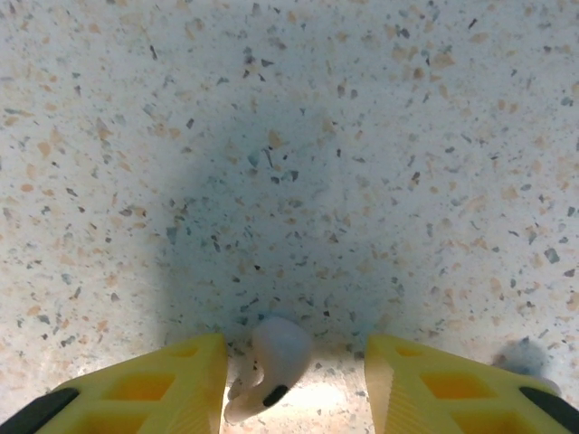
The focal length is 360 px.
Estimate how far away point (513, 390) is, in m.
0.062
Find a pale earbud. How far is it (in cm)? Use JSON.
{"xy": [282, 345], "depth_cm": 8.9}
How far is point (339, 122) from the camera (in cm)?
8.5
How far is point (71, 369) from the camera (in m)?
0.092
